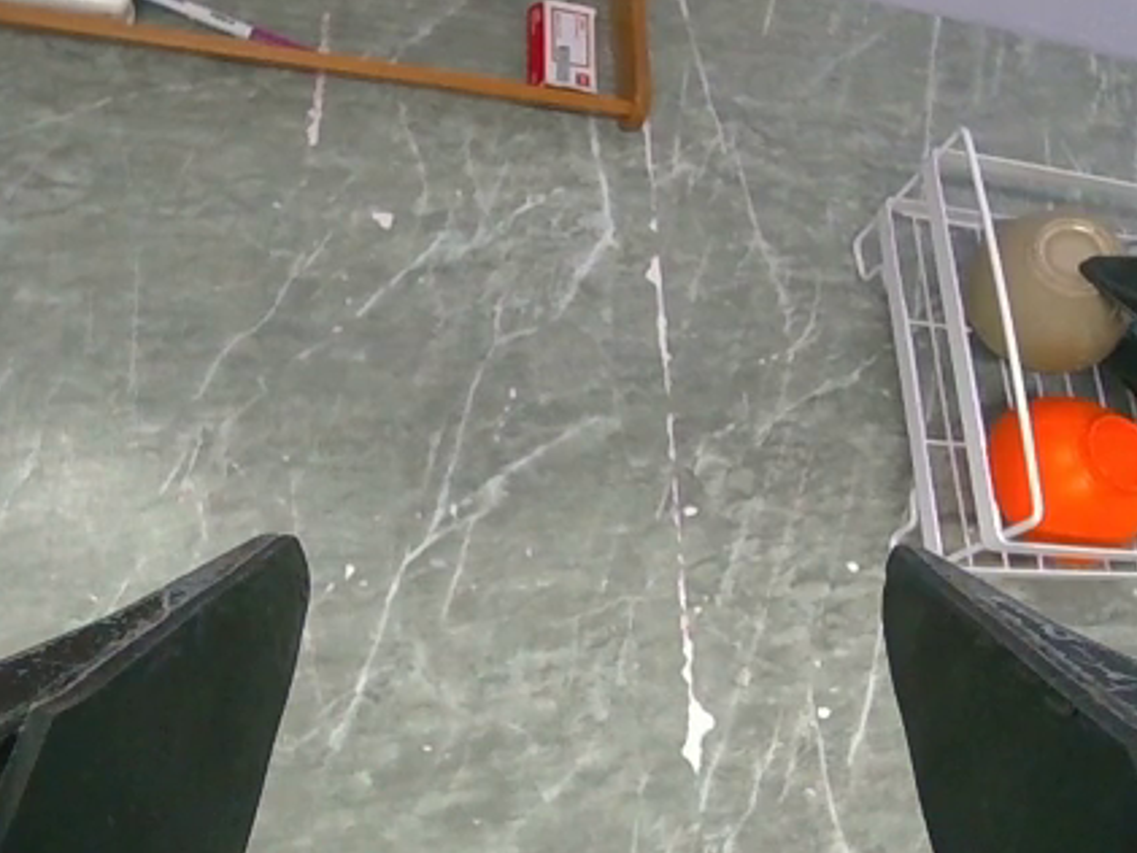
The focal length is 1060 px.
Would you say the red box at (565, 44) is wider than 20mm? Yep.
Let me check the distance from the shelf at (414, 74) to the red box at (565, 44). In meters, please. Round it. 0.11m.
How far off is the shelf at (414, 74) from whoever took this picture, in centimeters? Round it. 69cm.
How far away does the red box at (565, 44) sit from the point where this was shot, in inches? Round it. 28in.
